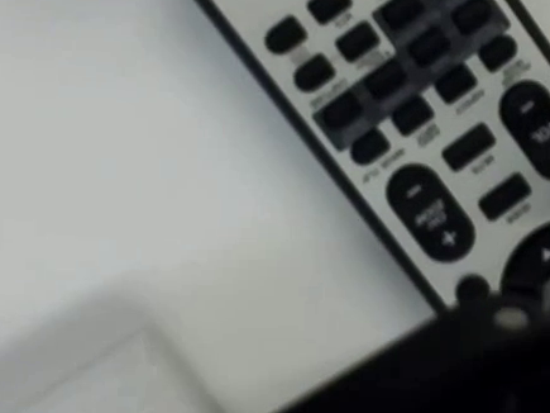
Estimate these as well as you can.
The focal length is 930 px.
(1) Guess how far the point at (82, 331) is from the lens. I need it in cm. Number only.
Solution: 21.0
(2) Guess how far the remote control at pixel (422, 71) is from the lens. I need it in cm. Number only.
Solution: 17.8
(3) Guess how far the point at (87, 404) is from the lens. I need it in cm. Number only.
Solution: 21.1
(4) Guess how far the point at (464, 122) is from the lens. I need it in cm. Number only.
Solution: 17.8
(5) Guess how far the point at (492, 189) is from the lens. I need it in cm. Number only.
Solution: 18.0
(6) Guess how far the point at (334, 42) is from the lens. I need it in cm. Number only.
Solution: 17.9
